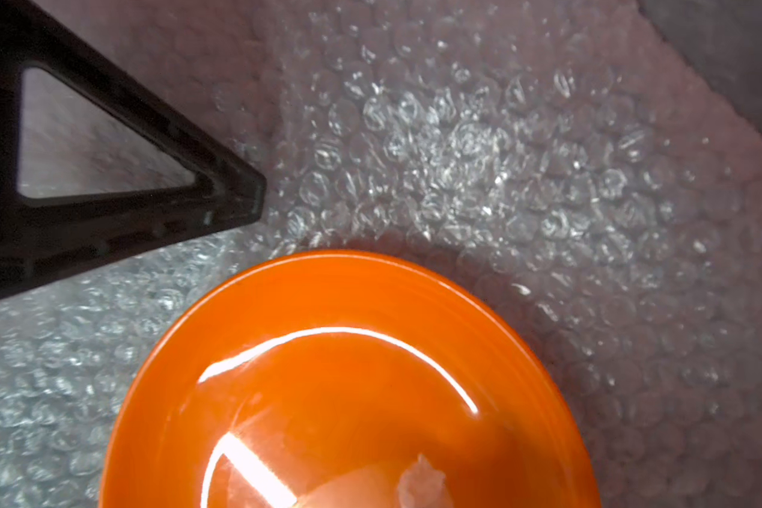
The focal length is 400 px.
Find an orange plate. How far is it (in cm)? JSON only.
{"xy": [339, 366], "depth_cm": 13.3}
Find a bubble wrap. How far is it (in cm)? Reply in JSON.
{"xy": [471, 120], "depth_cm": 13.9}
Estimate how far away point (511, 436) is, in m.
0.12
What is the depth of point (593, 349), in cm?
12.5
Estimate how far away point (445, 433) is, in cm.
12.7
